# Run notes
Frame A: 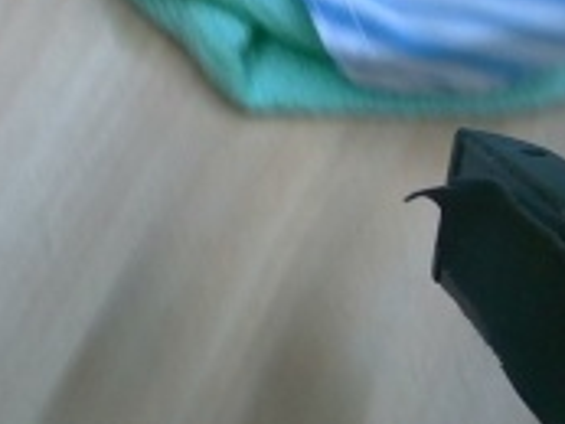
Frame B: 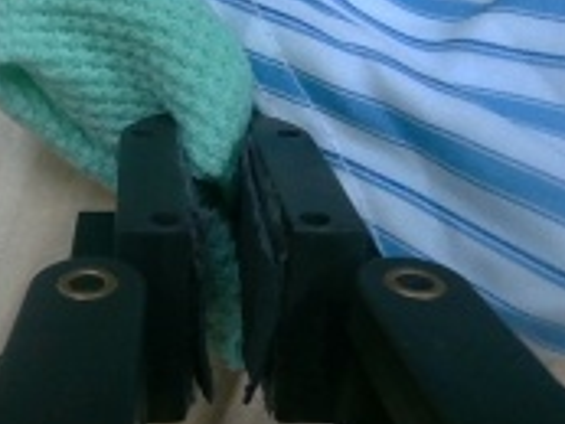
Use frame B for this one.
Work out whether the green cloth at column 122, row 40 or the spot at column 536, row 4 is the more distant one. the spot at column 536, row 4
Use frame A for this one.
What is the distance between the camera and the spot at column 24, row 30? about 15.0 centimeters
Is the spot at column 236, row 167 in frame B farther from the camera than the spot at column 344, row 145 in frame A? no
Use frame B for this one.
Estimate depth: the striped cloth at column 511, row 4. about 11.9 centimeters
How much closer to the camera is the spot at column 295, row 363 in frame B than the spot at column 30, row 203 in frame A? 5.3 centimeters
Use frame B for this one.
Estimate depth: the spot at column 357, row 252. about 7.8 centimeters
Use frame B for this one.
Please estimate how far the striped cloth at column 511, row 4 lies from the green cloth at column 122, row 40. about 6.4 centimeters
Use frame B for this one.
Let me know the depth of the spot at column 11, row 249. about 10.6 centimeters
